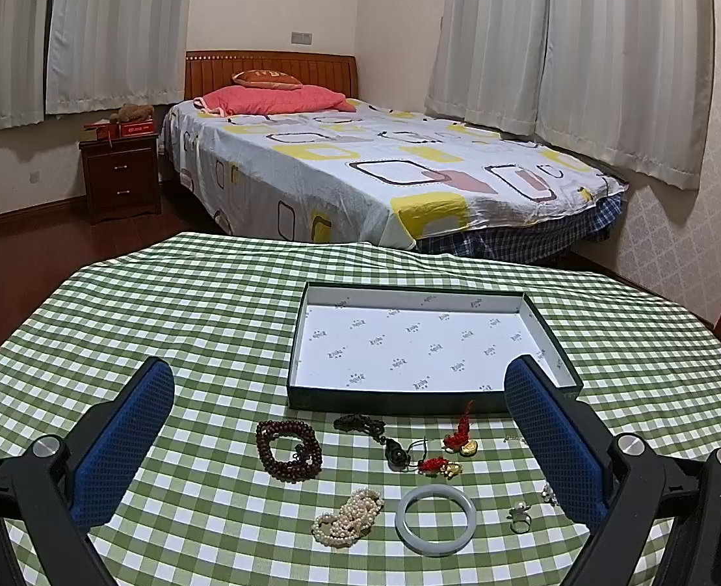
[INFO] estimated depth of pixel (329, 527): 1.0 ft.
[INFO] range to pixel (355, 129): 5.4 ft.
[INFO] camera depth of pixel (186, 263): 2.1 ft.
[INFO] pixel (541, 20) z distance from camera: 5.0 ft.
